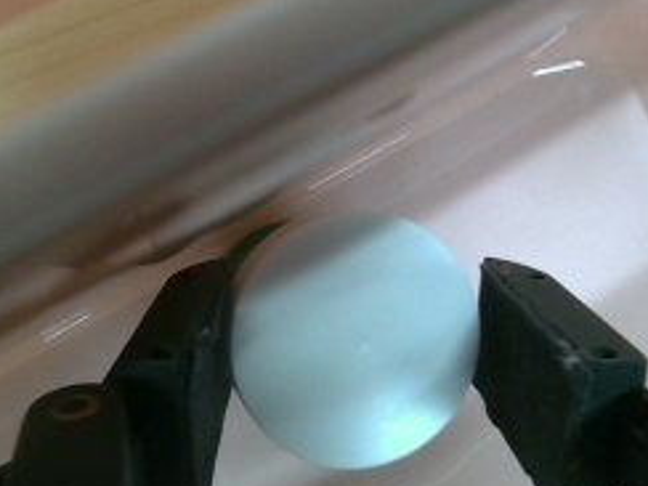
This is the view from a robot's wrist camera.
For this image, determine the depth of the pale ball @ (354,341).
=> 72 mm.
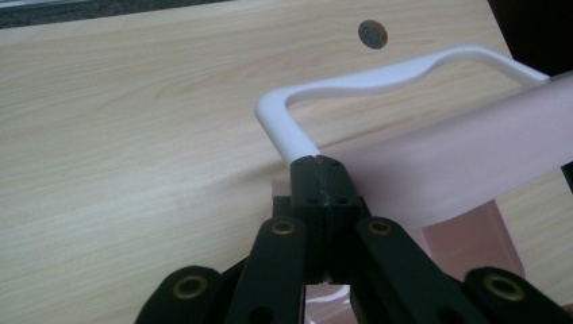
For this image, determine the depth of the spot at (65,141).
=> 320 mm.
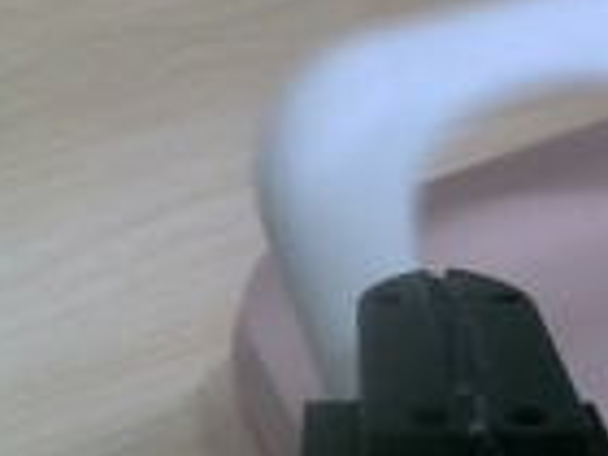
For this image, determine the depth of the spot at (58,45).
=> 338 mm.
